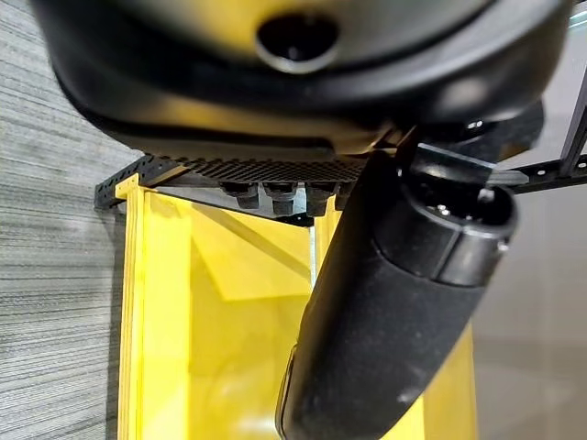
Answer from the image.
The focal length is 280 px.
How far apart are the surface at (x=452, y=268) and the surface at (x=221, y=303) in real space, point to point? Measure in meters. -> 0.541 m.
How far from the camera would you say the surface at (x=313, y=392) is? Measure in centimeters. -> 9.7 cm.
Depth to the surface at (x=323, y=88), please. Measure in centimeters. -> 5.3 cm.
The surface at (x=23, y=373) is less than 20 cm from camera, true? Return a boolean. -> False
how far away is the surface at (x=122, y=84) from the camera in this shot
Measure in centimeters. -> 5.2 cm.
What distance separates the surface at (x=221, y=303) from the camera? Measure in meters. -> 0.551 m.
